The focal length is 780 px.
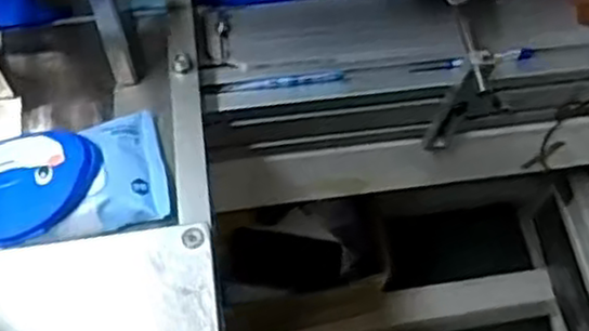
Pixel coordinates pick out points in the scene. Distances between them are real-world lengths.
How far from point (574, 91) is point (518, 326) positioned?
75.2 cm

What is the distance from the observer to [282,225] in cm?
114.2

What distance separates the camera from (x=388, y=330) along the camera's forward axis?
125.4 cm

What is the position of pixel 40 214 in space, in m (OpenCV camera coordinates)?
(-0.157, 0.029, 0.508)

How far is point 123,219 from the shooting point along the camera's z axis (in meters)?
0.53

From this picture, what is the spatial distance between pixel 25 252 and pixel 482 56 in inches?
13.13

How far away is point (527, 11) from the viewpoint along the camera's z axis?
2.040 feet

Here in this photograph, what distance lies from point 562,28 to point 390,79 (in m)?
0.15

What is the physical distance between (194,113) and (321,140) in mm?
152

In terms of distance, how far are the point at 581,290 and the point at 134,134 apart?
2.196ft

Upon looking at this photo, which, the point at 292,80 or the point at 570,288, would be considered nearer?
the point at 292,80

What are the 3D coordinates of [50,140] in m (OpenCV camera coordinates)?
(-0.159, -0.018, 0.527)

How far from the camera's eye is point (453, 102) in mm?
608

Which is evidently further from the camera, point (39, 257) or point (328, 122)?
point (328, 122)

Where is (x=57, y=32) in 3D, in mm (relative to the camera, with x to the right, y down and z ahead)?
(-190, -108, 641)

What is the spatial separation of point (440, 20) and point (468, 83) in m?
0.08

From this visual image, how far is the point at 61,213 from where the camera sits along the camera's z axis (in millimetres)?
513

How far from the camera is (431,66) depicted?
0.60m

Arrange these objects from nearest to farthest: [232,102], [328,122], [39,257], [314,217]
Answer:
[39,257], [232,102], [328,122], [314,217]

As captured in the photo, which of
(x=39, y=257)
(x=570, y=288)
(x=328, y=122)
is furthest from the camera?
(x=570, y=288)

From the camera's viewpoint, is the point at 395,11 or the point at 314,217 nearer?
the point at 395,11

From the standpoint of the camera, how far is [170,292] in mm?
475

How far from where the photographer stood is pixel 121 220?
0.53 m
